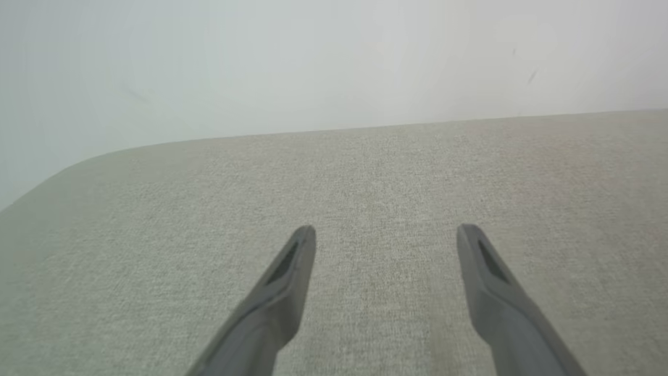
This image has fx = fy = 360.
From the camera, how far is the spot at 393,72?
54 centimeters
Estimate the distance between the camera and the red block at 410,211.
not in frame
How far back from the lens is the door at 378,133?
can't see any door
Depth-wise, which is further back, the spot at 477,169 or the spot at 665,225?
the spot at 477,169
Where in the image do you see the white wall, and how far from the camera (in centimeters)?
355,21, 51 centimeters
